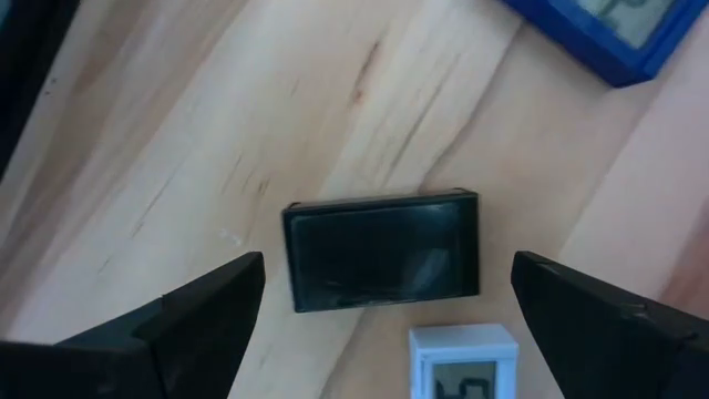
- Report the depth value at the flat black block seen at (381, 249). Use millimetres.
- 110mm
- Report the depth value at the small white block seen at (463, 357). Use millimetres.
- 117mm
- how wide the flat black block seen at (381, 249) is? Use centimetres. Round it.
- 3cm
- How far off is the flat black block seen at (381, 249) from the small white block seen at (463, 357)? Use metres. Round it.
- 0.05m
